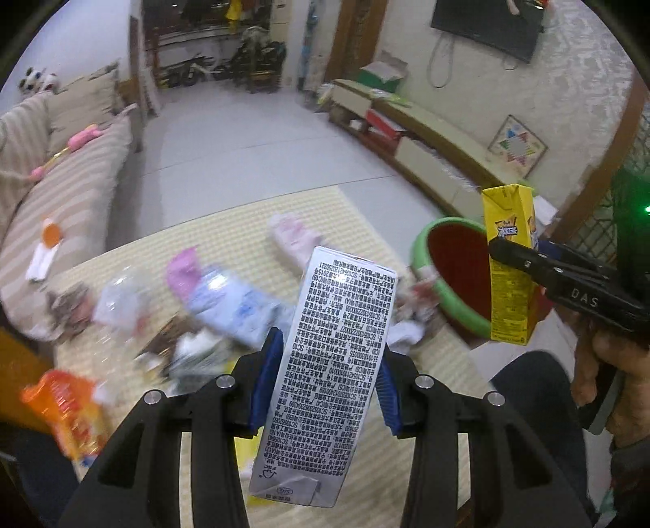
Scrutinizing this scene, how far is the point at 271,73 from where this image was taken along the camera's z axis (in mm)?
2172

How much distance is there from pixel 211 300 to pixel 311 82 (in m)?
3.102

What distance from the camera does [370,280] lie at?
0.102m

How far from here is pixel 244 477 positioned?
0.507 ft

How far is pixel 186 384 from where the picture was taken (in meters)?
0.169

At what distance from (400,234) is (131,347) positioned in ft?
3.584

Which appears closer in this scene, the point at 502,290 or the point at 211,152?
the point at 502,290

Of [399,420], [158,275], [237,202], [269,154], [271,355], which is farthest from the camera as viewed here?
[269,154]

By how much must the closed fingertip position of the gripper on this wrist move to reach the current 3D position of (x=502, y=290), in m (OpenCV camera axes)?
(0.149, -0.020, 0.042)

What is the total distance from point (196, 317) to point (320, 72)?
2.989m

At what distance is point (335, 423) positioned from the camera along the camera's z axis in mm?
81

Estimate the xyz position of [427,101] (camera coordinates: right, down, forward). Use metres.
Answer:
(0.722, -1.228, 1.367)

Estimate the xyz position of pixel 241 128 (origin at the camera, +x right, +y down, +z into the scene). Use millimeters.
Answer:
(-639, -1093, 1583)

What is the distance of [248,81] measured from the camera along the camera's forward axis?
225.8 centimetres

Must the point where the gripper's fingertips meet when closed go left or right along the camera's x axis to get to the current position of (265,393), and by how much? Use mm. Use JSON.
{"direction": "left", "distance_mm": 20}

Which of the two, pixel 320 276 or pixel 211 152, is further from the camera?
pixel 211 152

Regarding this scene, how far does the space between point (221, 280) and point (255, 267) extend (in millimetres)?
119

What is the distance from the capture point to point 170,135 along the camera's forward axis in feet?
4.769

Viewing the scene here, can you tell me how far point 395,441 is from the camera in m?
0.218

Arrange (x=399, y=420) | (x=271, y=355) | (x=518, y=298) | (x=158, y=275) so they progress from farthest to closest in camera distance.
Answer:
(x=158, y=275), (x=518, y=298), (x=271, y=355), (x=399, y=420)

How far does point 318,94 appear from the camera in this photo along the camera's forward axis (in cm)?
194.8

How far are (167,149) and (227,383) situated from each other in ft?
6.142

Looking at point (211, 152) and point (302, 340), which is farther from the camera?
point (211, 152)

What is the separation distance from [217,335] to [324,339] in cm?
14.1

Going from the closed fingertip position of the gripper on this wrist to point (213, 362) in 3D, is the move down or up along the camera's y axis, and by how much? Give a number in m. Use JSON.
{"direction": "down", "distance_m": 0.044}

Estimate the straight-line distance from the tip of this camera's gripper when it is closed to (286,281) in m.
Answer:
0.197

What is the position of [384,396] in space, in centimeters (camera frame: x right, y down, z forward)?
(2.1, 4.5, 8.2)
